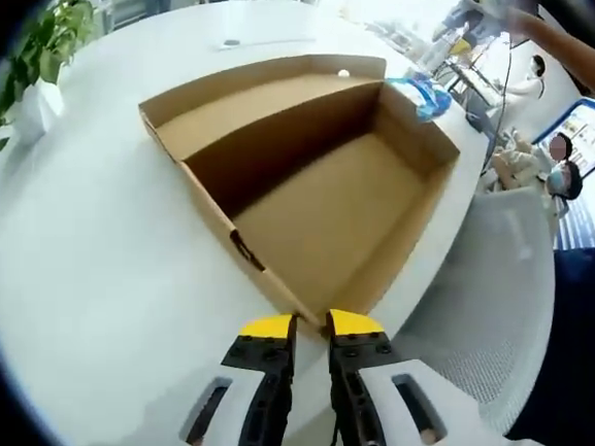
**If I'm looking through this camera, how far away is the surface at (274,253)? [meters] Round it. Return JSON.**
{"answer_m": 0.21}

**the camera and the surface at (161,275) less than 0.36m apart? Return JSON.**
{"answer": true}

